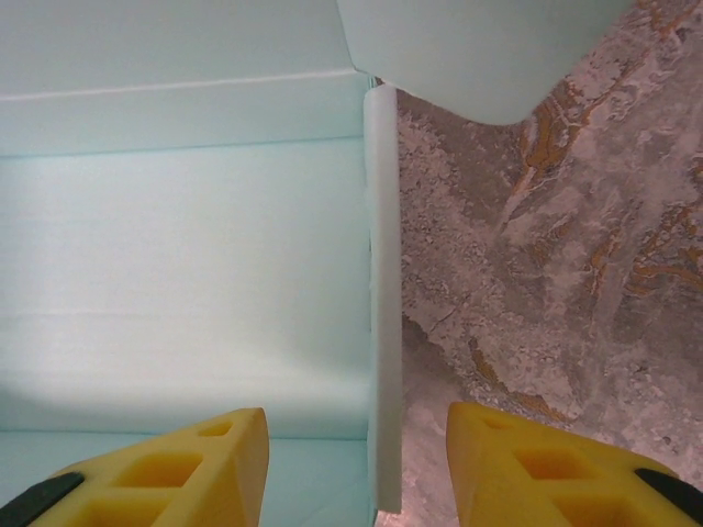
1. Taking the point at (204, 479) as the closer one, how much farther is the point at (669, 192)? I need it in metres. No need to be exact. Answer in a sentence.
The point at (669, 192) sits deeper in the scene than the point at (204, 479), by 0.07 m.
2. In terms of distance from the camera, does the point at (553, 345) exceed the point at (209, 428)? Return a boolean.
True
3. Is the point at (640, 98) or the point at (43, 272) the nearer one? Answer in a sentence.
The point at (640, 98) and the point at (43, 272) differ in depth, and the closer of them is the point at (640, 98).
